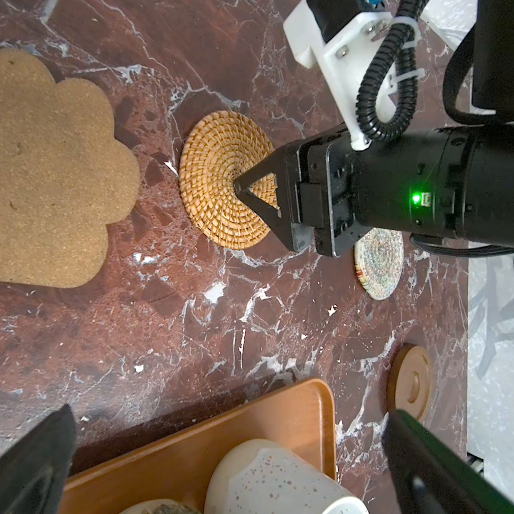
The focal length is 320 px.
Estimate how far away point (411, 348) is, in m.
0.440
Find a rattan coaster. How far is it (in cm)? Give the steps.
Position in the image: (228, 144)
Edges: (222, 245), (228, 111)
Size in the image = √((228 − 222)² + (245 − 111)²) = 134 px
Actual size ≈ 10.3 cm
Depth = focal length × actual size / size in the image = 320 × 10.3 / 134 = 24.6 cm
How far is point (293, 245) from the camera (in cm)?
21.5
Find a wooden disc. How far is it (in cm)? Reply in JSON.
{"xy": [409, 384], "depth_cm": 44.2}
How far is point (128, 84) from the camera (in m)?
0.222
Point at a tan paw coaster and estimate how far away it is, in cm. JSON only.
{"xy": [24, 161], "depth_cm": 18.1}
